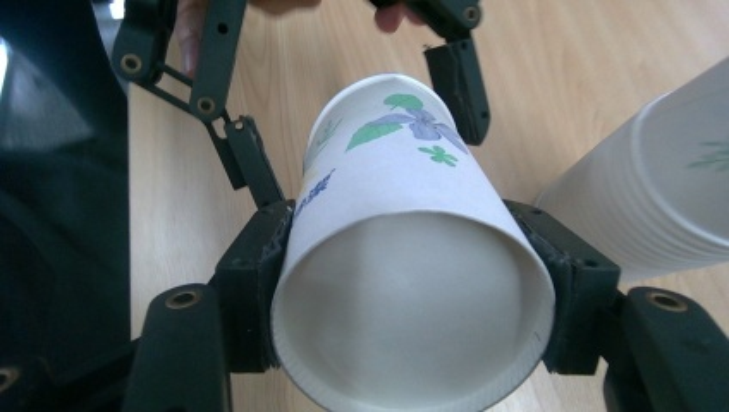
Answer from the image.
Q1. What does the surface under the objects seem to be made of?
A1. Wood or wood-look laminate

Q2. From where this photo was taken, how far away is the surface at 220,19? A rough figure will do.
A2. Roughly 0.12 meters

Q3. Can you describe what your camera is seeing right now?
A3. A white cup with a green and purple plant design is between black gripper jaws above a light wood-look surface, with more white cups at the right and another black gripper-like mechanism and someone's fingers near the top.

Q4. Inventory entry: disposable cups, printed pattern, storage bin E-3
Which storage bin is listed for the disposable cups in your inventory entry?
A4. Bin E-3

Q5. Estimate the camera's range to the surface at 578,199. A rough figure will do.
A5. Roughly 0.19 meters

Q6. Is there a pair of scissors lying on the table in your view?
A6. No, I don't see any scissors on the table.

